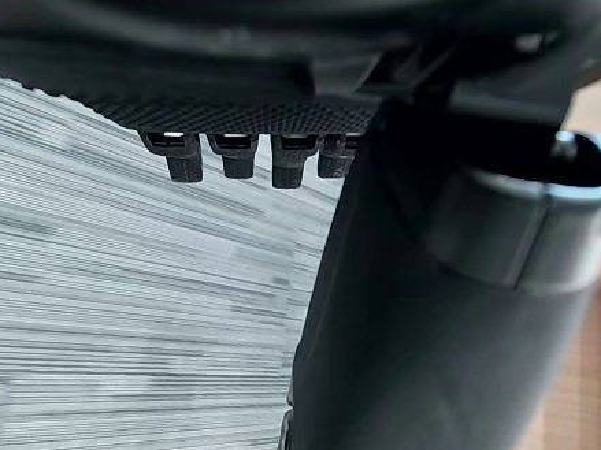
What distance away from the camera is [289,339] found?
89.8cm

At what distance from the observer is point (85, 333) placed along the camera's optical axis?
601mm

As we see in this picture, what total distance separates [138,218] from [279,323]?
15.11 inches

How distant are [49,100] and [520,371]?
0.71m

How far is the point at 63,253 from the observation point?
1.929ft

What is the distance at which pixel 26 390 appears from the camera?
0.54 meters

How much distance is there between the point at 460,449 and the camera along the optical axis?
0.188ft

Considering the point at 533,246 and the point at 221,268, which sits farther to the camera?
the point at 221,268

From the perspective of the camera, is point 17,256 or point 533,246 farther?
point 17,256

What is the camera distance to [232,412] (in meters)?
0.78

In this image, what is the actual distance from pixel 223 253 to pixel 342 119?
2.460 ft

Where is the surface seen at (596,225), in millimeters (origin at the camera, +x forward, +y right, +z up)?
(48, 33, 0)

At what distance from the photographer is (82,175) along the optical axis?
2.037 feet

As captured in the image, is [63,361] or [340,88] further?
[63,361]

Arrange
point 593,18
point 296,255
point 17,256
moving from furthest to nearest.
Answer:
point 296,255
point 17,256
point 593,18

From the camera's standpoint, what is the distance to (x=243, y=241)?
2.730 feet

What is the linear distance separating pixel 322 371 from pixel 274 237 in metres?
0.83

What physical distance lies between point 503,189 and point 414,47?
0.02 m

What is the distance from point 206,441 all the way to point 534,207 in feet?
2.70

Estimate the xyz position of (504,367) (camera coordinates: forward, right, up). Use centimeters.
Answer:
(5.3, 2.6, -1.8)

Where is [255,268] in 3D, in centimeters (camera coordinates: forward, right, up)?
(85.0, -9.6, -9.2)

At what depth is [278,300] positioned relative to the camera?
0.89 metres

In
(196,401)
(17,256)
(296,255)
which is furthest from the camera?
(296,255)
